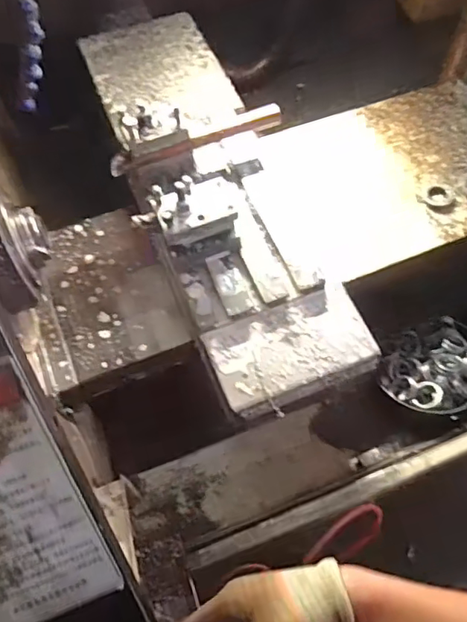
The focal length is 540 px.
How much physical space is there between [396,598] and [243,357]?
34.2 cm

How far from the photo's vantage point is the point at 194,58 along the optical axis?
0.93 metres

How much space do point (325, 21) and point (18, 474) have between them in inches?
48.34

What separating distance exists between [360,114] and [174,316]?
505 millimetres

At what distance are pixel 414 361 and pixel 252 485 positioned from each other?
33.6cm

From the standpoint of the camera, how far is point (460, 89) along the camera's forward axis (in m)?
0.99

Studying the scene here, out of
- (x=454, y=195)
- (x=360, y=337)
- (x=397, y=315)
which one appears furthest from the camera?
(x=397, y=315)

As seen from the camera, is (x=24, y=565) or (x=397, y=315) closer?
(x=24, y=565)

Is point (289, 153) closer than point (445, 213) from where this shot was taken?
No

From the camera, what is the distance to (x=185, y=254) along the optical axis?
28.31 inches

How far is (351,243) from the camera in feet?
2.87

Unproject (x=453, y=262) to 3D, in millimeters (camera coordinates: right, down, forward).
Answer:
(401, -86, 962)

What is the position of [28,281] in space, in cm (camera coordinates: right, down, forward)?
(-23.9, -3.3, 65.4)

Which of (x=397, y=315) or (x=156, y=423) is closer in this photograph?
(x=397, y=315)

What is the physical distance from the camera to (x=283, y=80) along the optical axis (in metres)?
1.31

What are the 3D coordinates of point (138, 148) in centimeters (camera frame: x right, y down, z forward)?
(-12.2, -21.1, 73.2)

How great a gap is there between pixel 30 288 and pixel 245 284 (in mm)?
261

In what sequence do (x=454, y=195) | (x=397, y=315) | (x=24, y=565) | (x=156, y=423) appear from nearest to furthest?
1. (x=24, y=565)
2. (x=454, y=195)
3. (x=397, y=315)
4. (x=156, y=423)

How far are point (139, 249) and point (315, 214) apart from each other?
0.979ft

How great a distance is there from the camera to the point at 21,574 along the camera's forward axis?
0.34m

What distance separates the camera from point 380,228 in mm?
870

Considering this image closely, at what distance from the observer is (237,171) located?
2.650 ft

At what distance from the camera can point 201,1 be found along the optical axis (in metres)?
1.21
